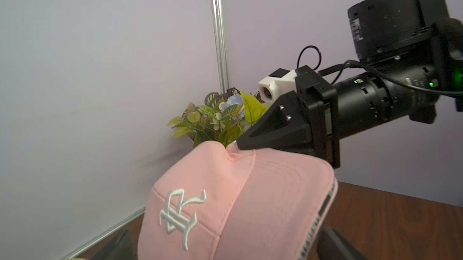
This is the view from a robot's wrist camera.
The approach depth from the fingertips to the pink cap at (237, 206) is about 3.4 centimeters.
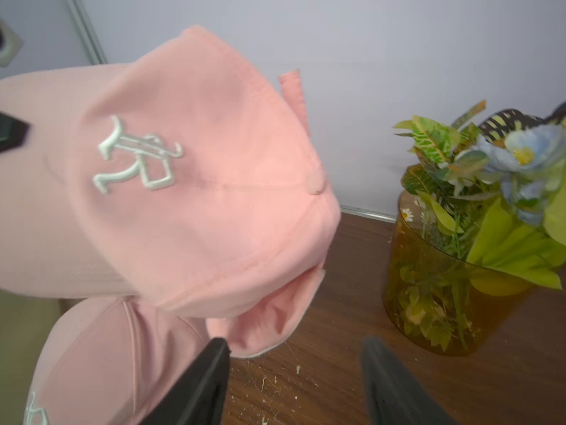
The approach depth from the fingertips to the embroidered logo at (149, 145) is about 7.4 centimeters.
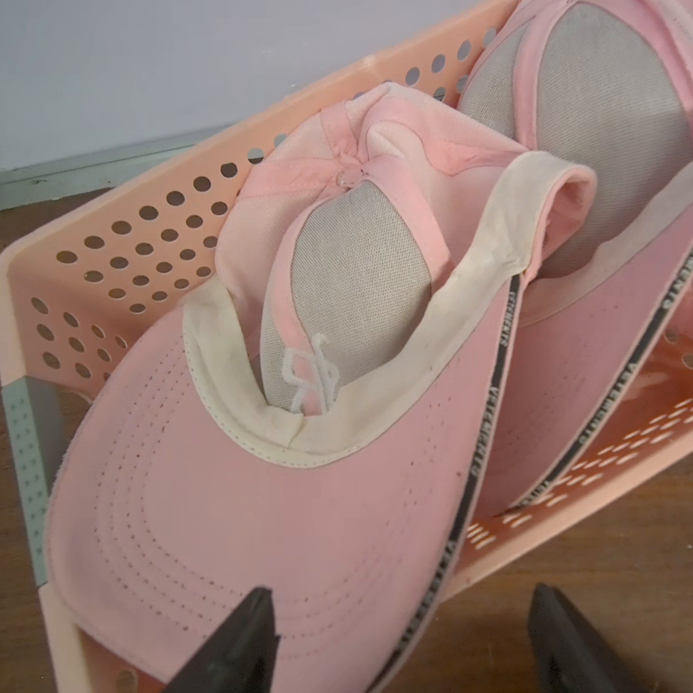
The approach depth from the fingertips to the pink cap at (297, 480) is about 5.9 centimeters.
